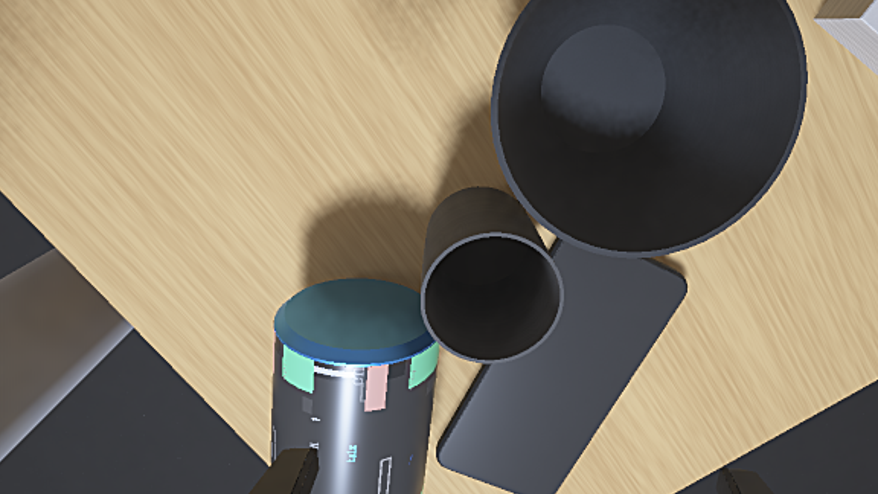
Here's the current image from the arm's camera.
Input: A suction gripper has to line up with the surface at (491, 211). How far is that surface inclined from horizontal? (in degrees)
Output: 89
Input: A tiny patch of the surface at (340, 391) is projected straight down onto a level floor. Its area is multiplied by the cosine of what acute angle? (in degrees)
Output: 4
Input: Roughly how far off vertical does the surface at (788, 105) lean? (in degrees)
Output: 12
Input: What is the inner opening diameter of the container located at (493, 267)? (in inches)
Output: 2.1
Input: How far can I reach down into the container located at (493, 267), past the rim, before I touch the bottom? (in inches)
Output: 2.7
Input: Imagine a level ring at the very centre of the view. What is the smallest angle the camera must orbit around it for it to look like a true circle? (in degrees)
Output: 22
